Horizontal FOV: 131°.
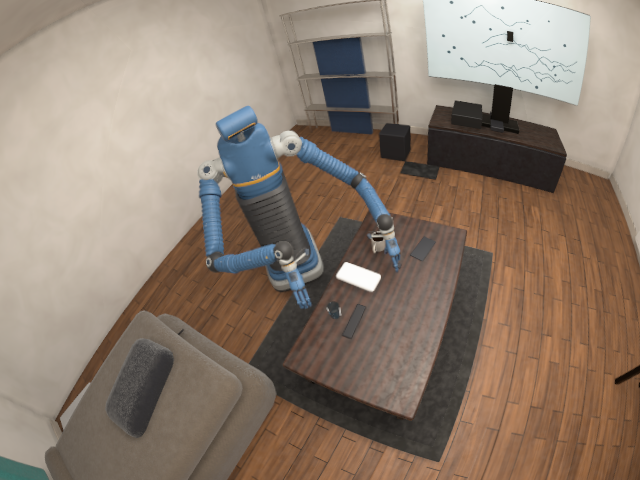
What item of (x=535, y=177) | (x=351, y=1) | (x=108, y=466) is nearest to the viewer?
(x=108, y=466)

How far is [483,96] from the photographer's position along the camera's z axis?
2555mm

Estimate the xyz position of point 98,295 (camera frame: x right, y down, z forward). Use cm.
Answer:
(-212.0, 53.1, 205.6)

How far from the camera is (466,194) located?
8.093 feet

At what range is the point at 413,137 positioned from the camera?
3.325m

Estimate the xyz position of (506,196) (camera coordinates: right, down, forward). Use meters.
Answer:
(1.860, -0.434, 2.341)

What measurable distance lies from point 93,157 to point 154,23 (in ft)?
4.627

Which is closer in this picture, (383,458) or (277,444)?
(383,458)

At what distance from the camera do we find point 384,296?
146.4 cm

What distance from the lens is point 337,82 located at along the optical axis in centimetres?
314.7

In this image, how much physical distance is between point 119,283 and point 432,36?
3.885 meters

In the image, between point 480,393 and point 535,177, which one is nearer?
point 480,393

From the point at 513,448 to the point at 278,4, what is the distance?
16.130 feet

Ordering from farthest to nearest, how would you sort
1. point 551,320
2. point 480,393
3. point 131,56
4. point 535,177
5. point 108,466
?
point 535,177, point 131,56, point 551,320, point 480,393, point 108,466

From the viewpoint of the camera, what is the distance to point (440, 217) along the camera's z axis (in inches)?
92.22

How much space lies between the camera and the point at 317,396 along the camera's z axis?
5.084ft

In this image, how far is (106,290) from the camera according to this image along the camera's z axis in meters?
2.133

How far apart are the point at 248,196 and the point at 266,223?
19.9 cm

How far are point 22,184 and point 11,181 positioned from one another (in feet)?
0.351

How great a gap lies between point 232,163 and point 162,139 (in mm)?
1508

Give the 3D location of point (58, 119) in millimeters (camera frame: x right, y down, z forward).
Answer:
(-2075, -956, 1376)

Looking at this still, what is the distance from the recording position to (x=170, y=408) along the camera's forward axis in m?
1.091

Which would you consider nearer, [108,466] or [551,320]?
[108,466]
